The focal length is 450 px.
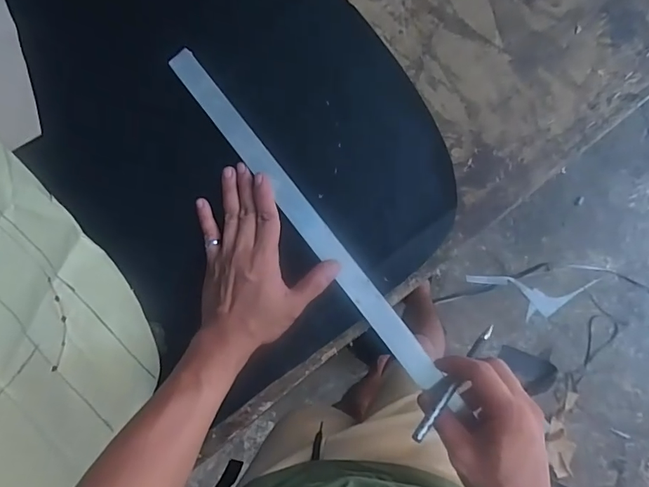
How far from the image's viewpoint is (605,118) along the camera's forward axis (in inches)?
16.83

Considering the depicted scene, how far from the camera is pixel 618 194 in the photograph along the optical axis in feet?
4.102

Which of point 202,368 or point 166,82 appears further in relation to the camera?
point 166,82

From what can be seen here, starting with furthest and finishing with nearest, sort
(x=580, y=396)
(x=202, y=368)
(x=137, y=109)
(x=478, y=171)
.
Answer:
(x=580, y=396) → (x=137, y=109) → (x=478, y=171) → (x=202, y=368)

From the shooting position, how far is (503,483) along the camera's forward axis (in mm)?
355

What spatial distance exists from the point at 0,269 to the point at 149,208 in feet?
0.564

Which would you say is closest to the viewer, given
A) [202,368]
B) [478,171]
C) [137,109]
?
[202,368]

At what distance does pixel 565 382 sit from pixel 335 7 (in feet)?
3.948

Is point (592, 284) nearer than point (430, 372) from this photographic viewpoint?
No

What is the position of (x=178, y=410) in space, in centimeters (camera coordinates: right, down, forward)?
(-11.9, 13.6, 36.7)

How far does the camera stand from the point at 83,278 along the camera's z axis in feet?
1.605

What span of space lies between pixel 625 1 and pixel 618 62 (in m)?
0.058

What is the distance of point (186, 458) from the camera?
0.357 meters

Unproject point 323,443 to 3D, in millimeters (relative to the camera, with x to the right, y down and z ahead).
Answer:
(-1, 242, 545)

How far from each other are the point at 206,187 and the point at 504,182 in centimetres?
36.4

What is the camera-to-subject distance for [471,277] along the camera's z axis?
1288mm

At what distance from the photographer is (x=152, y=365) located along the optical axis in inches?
18.48

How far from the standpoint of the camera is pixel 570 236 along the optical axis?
1.258 metres

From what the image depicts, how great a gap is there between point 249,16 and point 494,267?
1.041 metres

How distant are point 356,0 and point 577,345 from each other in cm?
117.3

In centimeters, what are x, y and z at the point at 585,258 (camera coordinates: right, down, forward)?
(73.1, 4.2, 125.4)

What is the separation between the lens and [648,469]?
1228mm

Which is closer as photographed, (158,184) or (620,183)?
(158,184)
